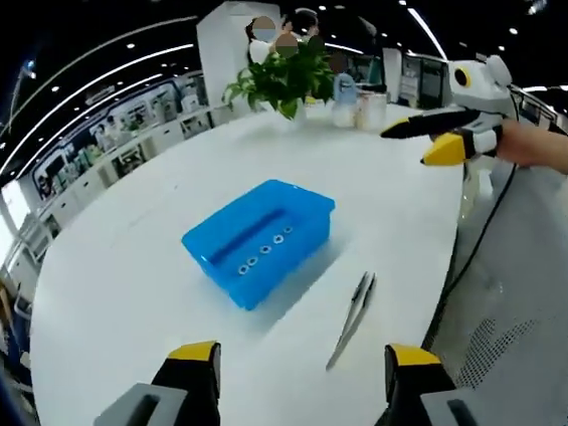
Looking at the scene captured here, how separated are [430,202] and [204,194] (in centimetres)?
45.0

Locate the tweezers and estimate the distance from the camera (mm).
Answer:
[353, 305], 195 mm

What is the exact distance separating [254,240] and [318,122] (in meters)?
0.72

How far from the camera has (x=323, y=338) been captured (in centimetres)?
17.3

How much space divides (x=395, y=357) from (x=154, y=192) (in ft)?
2.06

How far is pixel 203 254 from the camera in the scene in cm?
26.0

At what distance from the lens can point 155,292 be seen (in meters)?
0.24

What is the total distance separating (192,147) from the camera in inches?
32.68

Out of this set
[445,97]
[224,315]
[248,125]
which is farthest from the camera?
[445,97]

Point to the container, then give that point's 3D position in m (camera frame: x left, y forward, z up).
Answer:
[258,241], at (0.035, 0.289, -0.039)

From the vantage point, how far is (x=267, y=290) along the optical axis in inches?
8.45

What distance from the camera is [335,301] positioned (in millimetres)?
203

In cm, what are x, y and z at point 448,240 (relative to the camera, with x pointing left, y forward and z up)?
(-23.9, 24.0, -3.2)

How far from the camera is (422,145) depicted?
1.840ft

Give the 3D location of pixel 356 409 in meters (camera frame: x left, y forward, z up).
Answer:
(-0.055, 0.109, -0.159)

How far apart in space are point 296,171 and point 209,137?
0.67 m

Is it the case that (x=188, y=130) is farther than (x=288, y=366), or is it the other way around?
(x=188, y=130)

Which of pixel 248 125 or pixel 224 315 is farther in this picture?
pixel 248 125

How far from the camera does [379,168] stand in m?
0.43
